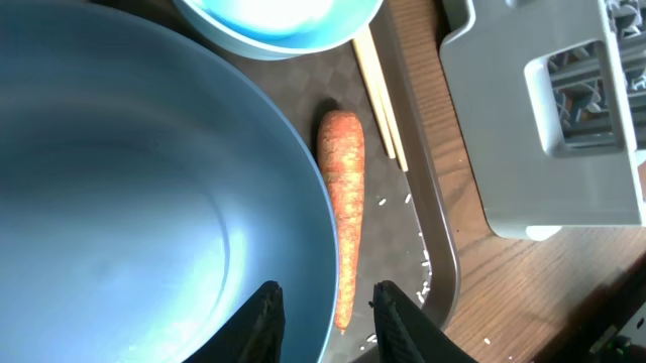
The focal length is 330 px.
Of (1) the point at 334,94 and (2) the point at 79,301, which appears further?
(1) the point at 334,94

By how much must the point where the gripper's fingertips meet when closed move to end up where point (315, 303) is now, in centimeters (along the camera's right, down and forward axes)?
(-0.4, 2.3, 5.9)

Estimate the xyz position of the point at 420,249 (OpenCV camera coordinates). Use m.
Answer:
(0.069, 0.049, 0.240)

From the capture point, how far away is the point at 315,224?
0.156 metres

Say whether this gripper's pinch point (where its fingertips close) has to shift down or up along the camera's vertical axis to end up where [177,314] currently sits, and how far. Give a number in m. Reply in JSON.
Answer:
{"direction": "down", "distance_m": 0.033}

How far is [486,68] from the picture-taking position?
0.726 feet

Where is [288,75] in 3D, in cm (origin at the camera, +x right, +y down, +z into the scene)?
(-2.2, -6.3, 19.4)

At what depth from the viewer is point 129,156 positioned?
0.509 ft

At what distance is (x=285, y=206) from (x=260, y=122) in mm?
44

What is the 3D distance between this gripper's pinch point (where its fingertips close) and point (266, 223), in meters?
0.083

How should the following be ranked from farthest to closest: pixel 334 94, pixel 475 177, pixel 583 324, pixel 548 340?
pixel 583 324 → pixel 548 340 → pixel 475 177 → pixel 334 94

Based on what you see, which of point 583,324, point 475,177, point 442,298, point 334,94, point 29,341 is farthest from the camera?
point 583,324

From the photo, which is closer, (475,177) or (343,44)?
(343,44)

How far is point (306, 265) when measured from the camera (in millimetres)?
161

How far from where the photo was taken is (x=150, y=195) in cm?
16.0

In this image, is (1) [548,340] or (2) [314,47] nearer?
(2) [314,47]

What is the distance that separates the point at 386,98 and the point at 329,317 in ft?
0.470

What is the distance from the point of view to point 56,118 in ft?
0.458

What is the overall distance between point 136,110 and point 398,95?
0.158m

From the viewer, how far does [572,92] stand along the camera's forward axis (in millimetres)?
290

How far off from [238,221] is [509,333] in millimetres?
260

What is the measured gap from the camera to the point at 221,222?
0.568 feet

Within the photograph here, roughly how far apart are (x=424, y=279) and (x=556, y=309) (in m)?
0.176

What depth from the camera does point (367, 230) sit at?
0.219 meters

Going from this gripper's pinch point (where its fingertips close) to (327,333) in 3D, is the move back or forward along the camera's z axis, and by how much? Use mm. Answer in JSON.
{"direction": "forward", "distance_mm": 50}

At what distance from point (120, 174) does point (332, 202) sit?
10.7 cm

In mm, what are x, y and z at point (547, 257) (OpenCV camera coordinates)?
(211, 72, 309)
